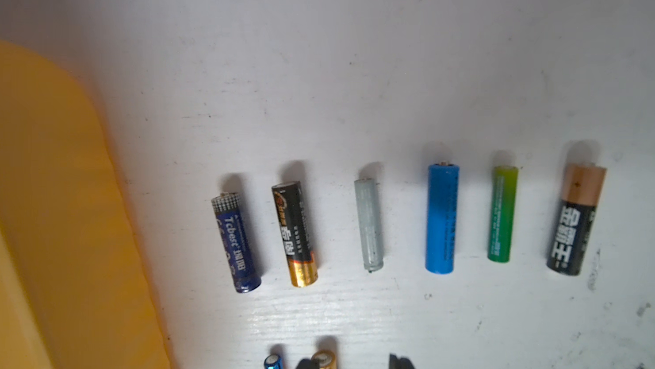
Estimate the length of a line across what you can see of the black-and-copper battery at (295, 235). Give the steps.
True size ~ 4.8 cm
Endpoints: (285, 183), (306, 285)
Size in pixels = sqrt((306 - 285)**2 + (285 - 183)**2) = 104 px
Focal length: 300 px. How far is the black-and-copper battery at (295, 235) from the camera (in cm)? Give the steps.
Distance from the camera = focal length * true size / size in pixels = 300 * 4.8 / 104 = 13.8 cm
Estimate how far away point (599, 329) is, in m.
0.157
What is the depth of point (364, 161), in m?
0.145
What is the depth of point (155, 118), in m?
0.148
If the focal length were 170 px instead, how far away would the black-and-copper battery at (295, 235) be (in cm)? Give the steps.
Distance from the camera = focal length * true size / size in pixels = 170 * 4.8 / 104 = 7.8 cm
